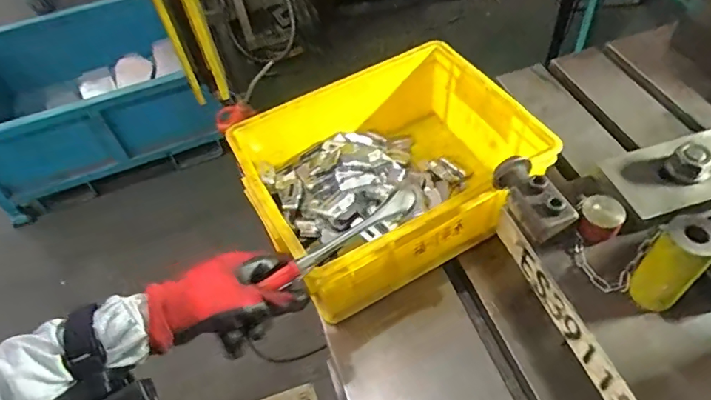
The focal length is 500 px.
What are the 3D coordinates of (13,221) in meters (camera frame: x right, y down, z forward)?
(-1.512, 0.097, 2.237)

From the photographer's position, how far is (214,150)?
2.24 metres

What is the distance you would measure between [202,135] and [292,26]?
790 mm

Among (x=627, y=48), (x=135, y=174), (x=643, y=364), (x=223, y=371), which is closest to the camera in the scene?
(x=643, y=364)

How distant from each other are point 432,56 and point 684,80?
1.520 ft

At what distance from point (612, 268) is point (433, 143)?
1.192 ft

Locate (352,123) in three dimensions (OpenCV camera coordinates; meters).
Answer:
(-0.004, -0.113, 0.734)

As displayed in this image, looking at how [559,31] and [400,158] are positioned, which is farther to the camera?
[559,31]

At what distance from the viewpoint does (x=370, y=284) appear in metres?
0.60

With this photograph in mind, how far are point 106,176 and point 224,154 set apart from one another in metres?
0.52

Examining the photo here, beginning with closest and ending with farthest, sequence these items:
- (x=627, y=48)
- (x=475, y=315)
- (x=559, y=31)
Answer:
(x=475, y=315), (x=627, y=48), (x=559, y=31)

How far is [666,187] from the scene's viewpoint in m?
0.50

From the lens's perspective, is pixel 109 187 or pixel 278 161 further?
pixel 109 187

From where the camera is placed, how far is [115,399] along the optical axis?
14.99 inches

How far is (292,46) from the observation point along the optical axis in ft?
8.69

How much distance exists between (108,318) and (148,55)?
2.36 m

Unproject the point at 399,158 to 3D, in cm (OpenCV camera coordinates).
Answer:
(6.4, -5.9, 71.1)

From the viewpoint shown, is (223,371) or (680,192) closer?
(680,192)

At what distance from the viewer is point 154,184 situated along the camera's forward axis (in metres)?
2.31

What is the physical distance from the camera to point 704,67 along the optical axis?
805 mm

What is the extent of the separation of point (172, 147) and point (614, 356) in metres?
2.04

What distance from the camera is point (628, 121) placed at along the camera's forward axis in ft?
2.57
